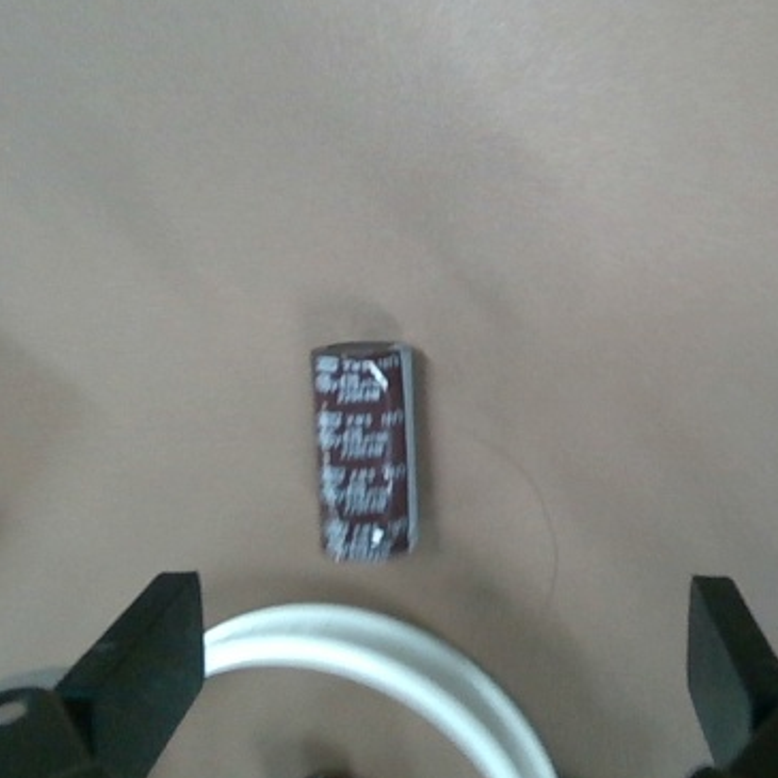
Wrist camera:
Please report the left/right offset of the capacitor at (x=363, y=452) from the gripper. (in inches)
My estimate is 1.1 in left.

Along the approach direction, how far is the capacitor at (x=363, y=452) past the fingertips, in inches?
3.0 in in the pointing direction.

